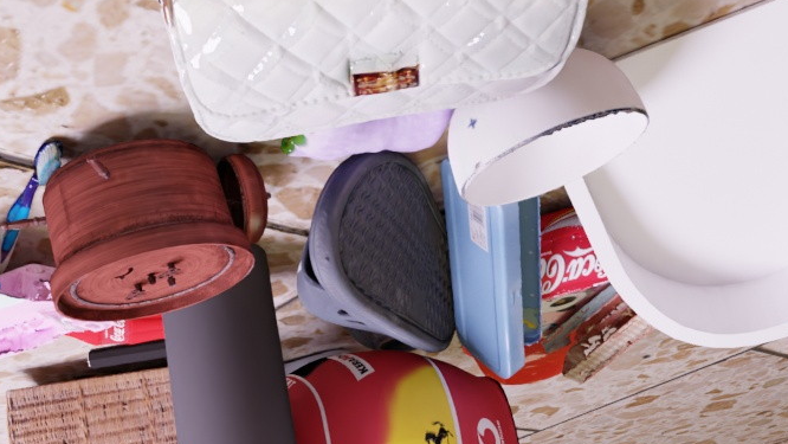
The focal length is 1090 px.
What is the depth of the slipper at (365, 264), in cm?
75.5
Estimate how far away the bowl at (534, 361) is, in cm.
109.6
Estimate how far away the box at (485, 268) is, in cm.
77.7
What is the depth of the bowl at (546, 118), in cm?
61.8
